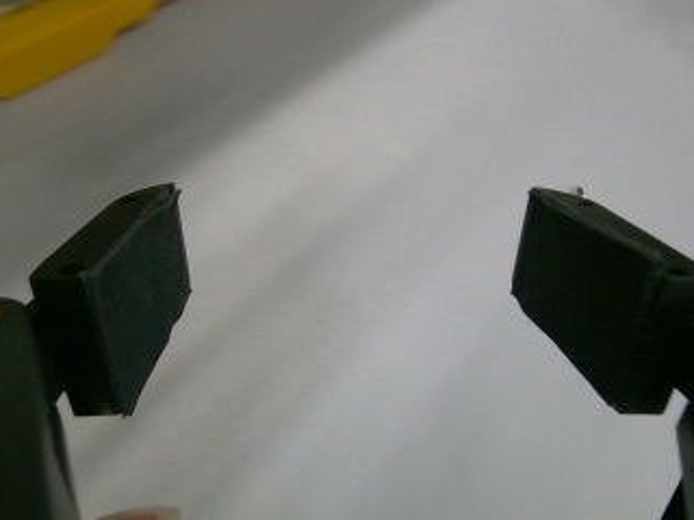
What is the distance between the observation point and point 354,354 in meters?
0.190

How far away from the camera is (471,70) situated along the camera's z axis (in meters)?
0.268

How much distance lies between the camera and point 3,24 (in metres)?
0.181

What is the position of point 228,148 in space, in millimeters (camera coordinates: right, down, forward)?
(-54, -51, 213)

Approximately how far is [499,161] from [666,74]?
0.511ft

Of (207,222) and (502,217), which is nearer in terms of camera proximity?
(207,222)

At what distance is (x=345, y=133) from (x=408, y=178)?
0.038 metres

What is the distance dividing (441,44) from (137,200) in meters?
0.230

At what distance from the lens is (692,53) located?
0.324 metres

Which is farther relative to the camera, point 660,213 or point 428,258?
point 660,213

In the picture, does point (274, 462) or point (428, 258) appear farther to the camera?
point (428, 258)

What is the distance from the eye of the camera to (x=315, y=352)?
18.7 cm

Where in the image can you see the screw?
(582,193)

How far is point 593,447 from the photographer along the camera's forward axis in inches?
7.82

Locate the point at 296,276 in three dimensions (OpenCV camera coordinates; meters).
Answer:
(-0.022, 0.007, 0.197)

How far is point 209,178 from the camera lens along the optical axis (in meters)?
0.205

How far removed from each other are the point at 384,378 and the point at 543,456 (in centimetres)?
7.1

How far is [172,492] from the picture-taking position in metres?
0.156
